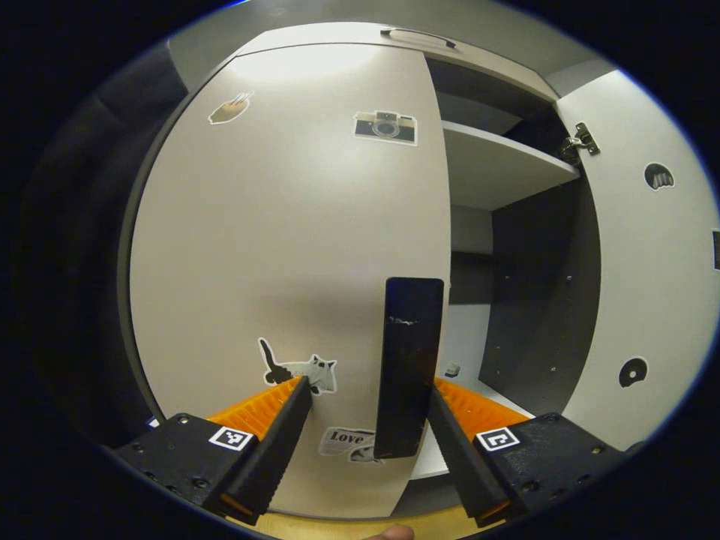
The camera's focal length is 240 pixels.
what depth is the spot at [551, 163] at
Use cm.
20.0 cm.

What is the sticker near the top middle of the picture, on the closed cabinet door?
It is a sticker of a camera.

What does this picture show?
A gripper with black and orange fingers is in front of a pale cabinet that has stickers on its doors, with one door open.

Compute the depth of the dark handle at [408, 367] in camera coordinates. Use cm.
11.2 cm.

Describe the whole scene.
A light-coloured cabinet with a dark interior fills most of the view, its left door closed and its right door swung open to show shelves. Both doors have stickers on them, and a long black rectangular piece is at the edge of the closed door. The two fingers of a gripper reach in from the bottom on either side of that black piece.

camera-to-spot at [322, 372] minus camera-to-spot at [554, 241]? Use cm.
-13.1 cm.

